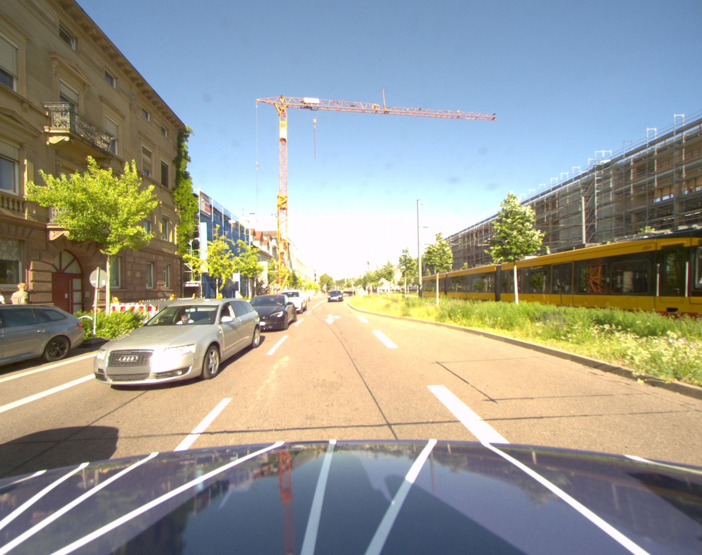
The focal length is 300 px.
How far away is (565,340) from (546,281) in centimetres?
1045

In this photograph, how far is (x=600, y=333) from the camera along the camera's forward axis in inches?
278

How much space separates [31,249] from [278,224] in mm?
26665

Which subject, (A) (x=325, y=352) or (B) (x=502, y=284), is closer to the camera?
(A) (x=325, y=352)

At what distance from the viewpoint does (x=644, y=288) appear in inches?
463

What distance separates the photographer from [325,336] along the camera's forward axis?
10487mm

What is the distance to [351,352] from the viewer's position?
25.7 feet

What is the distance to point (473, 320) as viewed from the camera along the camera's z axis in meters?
10.8

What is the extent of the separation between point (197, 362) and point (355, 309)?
57.2 ft

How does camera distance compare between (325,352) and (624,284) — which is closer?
(325,352)

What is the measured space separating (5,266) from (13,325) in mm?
7974

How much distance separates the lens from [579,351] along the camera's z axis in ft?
23.3

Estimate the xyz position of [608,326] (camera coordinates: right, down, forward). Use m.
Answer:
(7.26, 1.41, 8.87)

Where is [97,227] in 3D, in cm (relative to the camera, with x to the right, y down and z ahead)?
(-894, -173, 994)

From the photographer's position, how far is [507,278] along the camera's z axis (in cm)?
2119

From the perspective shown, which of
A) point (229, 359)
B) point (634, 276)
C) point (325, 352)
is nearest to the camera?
point (229, 359)

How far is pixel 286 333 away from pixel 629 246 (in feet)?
44.4

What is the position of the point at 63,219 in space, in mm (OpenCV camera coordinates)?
(-11037, -2220, 10744)

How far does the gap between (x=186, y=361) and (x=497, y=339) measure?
25.7ft

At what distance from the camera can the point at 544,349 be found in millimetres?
7097

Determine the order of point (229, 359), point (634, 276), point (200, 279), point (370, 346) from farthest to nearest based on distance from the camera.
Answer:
point (200, 279) > point (634, 276) > point (370, 346) > point (229, 359)

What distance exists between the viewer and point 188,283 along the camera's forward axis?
23.2m

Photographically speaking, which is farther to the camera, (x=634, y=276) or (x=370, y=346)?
(x=634, y=276)
